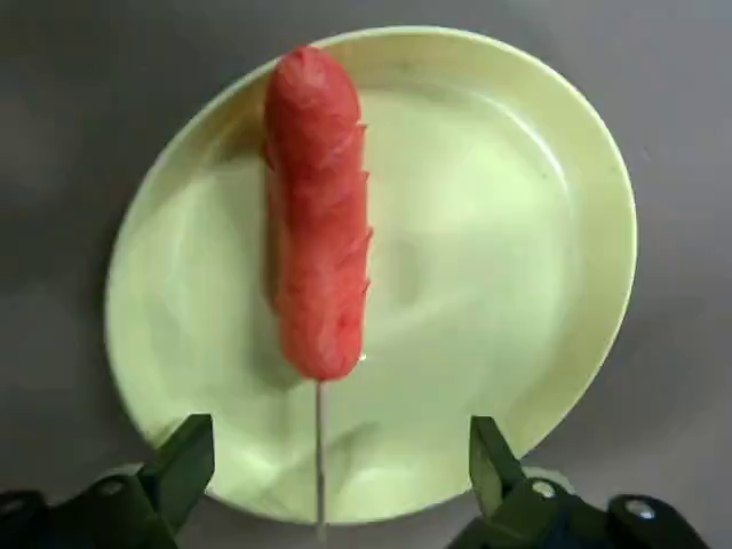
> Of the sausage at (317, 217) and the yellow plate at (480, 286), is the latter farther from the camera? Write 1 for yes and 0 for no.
1
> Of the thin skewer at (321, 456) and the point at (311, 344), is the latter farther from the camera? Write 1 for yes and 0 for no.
0
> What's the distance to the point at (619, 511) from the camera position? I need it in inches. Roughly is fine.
4
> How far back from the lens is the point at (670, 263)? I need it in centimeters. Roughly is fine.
20
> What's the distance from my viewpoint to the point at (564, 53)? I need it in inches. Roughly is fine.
6
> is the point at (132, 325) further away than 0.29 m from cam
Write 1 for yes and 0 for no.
0
